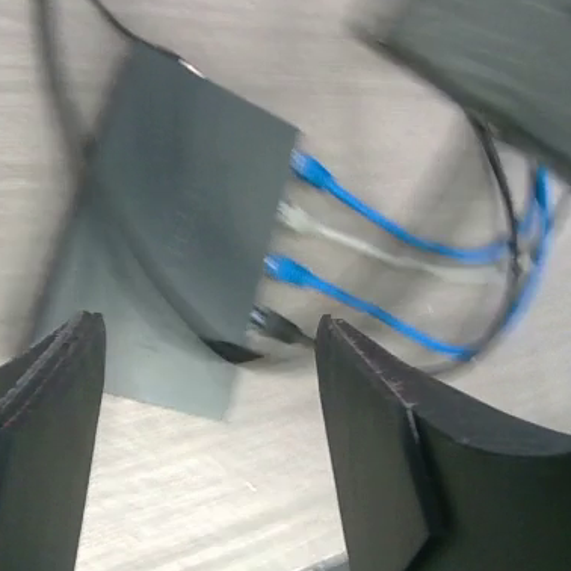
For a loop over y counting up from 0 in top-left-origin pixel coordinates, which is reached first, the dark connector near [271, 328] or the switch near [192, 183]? The switch
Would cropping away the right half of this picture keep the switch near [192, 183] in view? Yes
